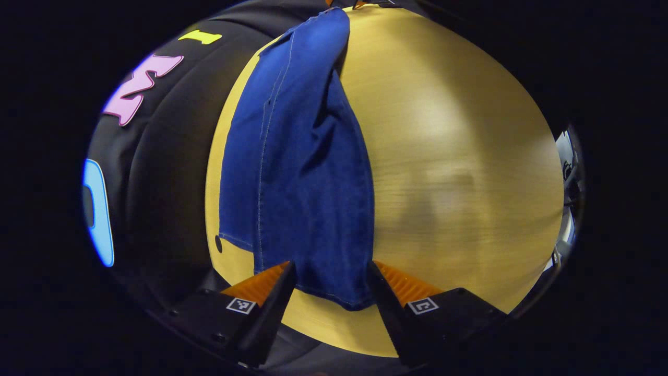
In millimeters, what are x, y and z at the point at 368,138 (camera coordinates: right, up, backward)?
(33, 57, -149)

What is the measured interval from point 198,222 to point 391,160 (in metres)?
0.57

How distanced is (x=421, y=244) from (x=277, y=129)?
230 mm

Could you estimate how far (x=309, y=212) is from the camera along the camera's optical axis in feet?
0.57

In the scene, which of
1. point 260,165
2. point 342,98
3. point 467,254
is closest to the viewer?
point 467,254

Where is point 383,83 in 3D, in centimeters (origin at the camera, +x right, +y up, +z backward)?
(5.5, 13.4, -14.1)

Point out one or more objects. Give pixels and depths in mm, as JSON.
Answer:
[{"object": "cuffs", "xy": [334, 295], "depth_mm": 148}]

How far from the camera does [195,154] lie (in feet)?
1.26

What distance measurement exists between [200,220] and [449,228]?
1.986 feet

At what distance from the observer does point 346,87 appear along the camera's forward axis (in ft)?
0.55

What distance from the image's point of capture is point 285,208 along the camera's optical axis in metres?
0.20

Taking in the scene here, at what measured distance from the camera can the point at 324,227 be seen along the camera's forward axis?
0.16 metres

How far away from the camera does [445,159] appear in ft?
0.37

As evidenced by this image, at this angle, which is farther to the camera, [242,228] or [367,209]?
[242,228]

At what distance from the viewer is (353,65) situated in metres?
0.16

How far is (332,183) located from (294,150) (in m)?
0.07

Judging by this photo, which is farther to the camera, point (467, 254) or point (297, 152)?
point (297, 152)

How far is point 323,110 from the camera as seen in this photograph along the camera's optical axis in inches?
6.85
